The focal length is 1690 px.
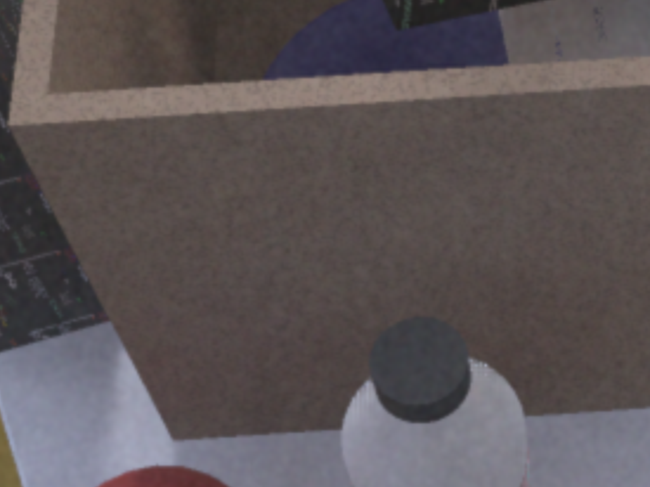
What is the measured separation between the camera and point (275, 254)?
57.7cm

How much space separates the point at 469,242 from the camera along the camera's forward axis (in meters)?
0.57

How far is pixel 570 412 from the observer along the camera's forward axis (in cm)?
68.1

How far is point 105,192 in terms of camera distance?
0.55 metres
